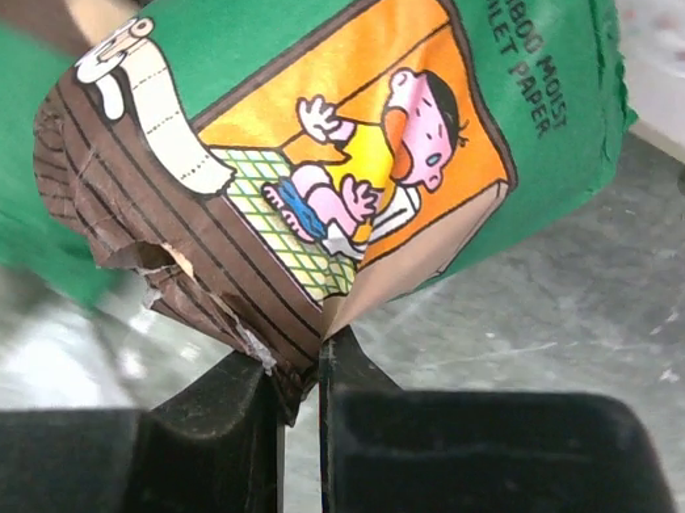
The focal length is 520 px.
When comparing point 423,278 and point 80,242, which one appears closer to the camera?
point 423,278

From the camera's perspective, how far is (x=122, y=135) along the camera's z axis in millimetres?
101

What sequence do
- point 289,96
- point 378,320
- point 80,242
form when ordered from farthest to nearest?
point 378,320
point 80,242
point 289,96

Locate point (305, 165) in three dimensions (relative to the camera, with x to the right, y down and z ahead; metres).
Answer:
(-0.007, -0.018, 0.100)

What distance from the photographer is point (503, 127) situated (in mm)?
113

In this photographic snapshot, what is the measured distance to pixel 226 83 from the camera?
0.098 metres

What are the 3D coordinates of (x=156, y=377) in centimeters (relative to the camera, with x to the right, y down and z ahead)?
(-11.9, 7.7, 32.7)

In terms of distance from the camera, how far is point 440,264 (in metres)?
0.123

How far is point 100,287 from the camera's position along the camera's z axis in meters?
0.286

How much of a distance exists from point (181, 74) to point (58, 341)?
0.922 ft

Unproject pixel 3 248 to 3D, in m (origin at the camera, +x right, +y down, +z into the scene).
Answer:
(-0.160, -0.004, 0.238)

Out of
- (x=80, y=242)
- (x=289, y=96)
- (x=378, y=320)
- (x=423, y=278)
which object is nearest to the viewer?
(x=289, y=96)

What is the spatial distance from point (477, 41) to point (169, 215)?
7.1 cm

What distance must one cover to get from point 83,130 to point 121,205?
0.060 ft

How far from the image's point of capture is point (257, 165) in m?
0.099

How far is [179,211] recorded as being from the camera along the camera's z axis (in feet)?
0.329

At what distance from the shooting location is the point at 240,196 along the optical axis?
0.099m

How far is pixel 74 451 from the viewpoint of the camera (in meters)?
0.032

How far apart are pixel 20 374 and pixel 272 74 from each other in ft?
1.025

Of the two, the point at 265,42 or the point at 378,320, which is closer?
the point at 265,42

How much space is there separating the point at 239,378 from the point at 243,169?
1.54 inches
